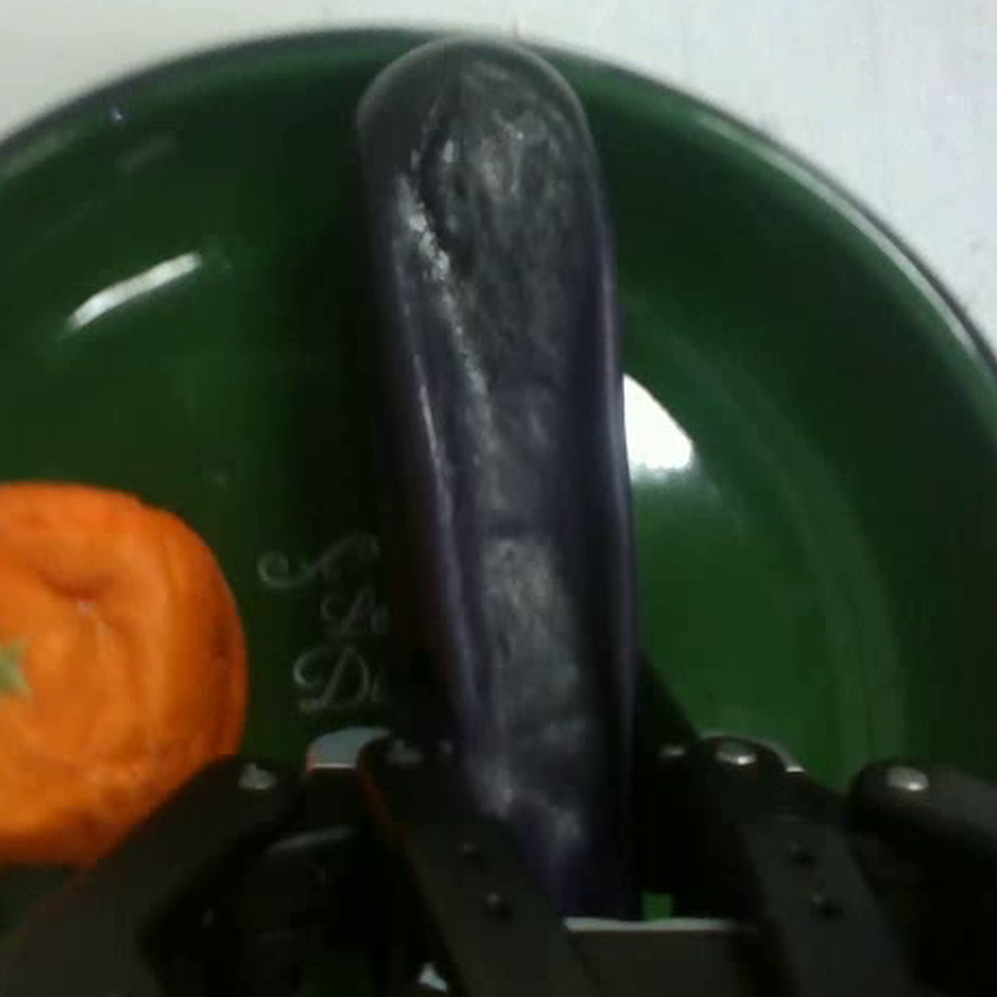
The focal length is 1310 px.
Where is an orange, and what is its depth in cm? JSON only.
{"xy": [46, 672], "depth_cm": 18.2}
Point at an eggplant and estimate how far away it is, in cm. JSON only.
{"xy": [501, 432], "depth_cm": 16.5}
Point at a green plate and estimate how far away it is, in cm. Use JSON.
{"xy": [826, 519], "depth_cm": 23.7}
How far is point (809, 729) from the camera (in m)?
0.230
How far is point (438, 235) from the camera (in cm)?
16.9
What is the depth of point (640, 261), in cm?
24.2
